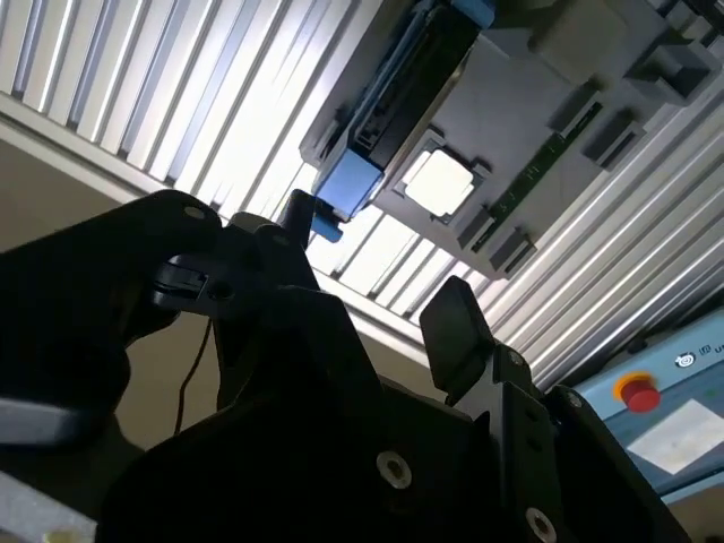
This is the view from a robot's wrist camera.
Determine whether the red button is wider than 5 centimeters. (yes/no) No.
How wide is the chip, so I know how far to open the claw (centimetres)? 4.9 centimeters.
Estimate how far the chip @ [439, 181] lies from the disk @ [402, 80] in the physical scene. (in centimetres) 16.0 centimeters.
